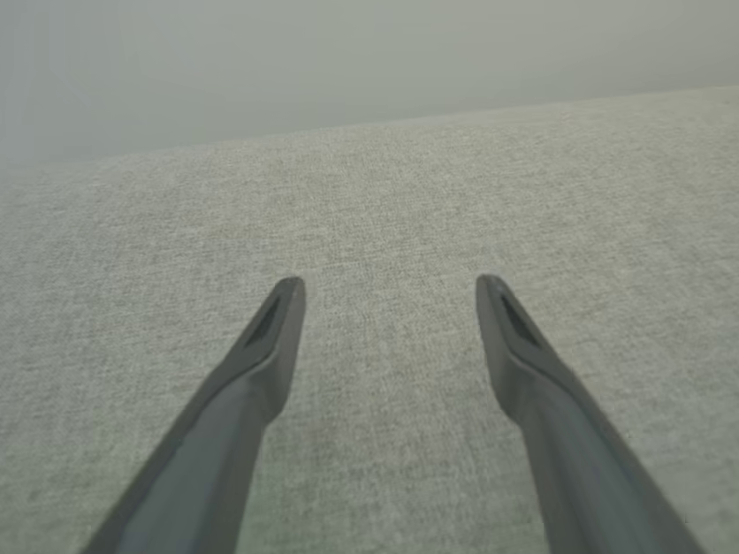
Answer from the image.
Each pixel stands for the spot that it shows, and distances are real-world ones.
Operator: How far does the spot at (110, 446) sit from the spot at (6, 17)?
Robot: 51cm
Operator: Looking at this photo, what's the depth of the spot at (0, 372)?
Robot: 13cm
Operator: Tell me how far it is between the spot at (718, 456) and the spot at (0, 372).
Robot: 19cm
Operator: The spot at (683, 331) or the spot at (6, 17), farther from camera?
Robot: the spot at (6, 17)
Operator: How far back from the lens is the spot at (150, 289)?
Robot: 15cm
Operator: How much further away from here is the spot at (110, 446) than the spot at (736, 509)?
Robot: 2cm
